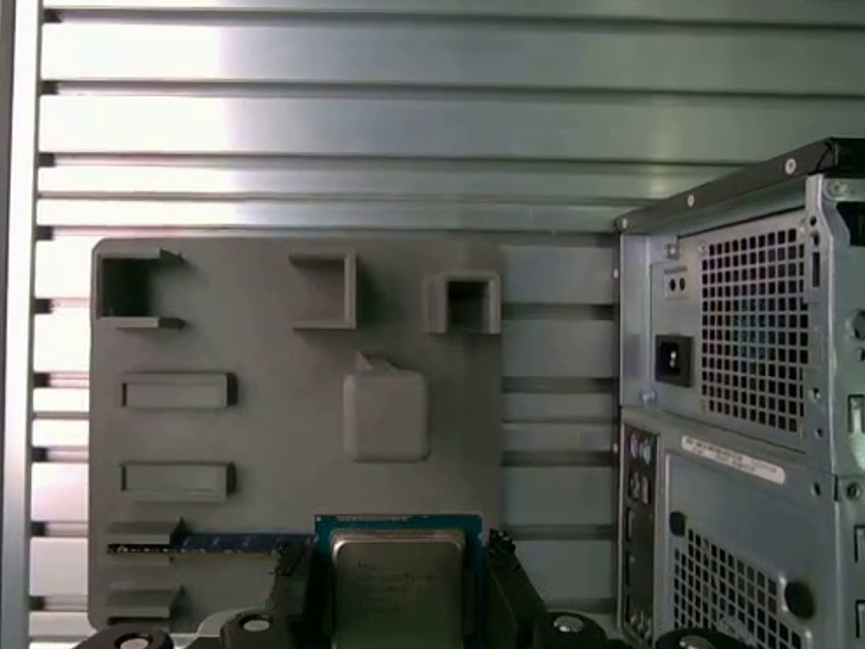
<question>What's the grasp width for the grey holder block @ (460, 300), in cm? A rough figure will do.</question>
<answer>4 cm.</answer>
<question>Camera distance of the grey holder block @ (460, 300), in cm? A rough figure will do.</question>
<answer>36 cm.</answer>
